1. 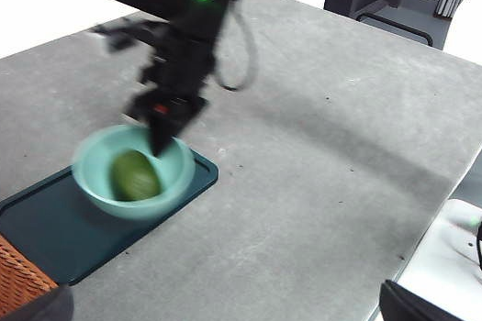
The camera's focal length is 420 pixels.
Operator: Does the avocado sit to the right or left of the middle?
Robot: left
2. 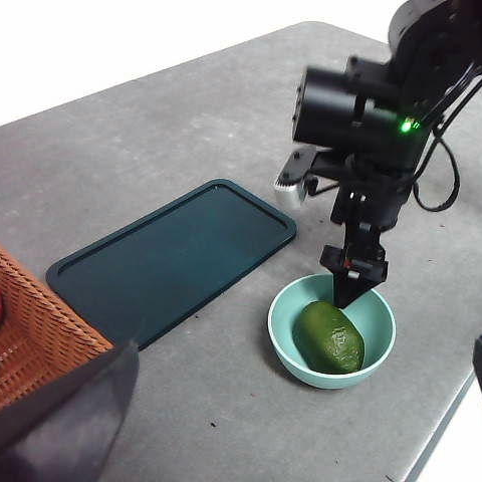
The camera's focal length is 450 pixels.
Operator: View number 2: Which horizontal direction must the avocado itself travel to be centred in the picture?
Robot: left
